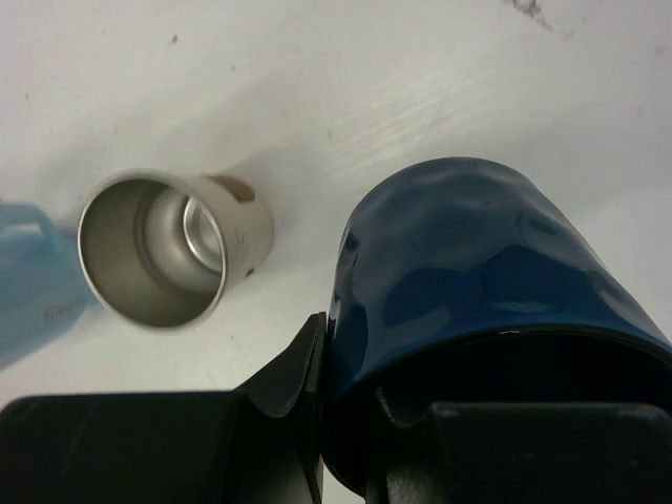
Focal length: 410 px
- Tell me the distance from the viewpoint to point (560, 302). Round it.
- 8 cm.
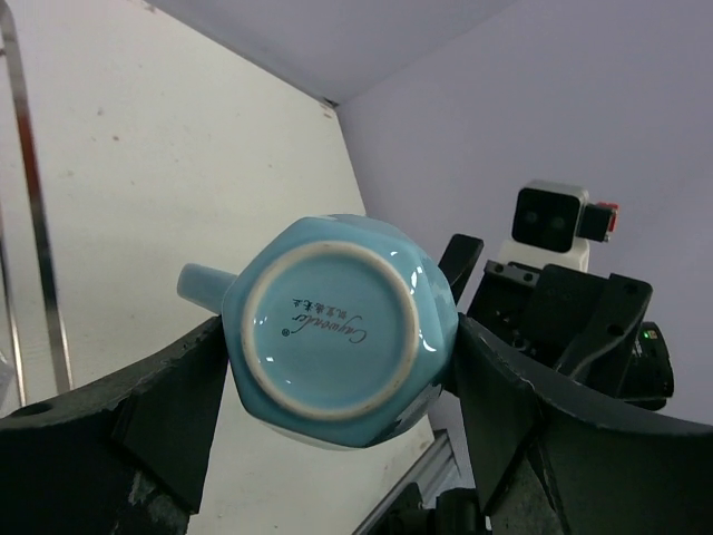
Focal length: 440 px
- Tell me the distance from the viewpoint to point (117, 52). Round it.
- 47 cm.
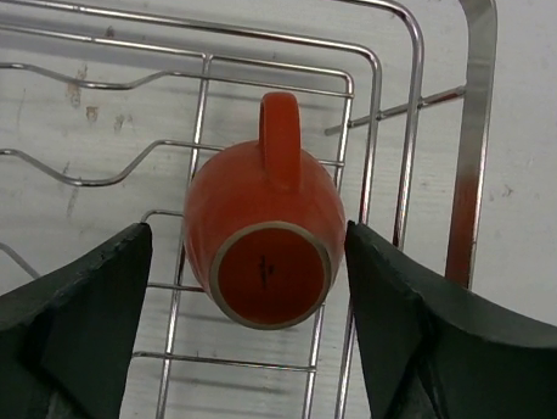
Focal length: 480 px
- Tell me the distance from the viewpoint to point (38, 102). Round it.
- 22 cm.
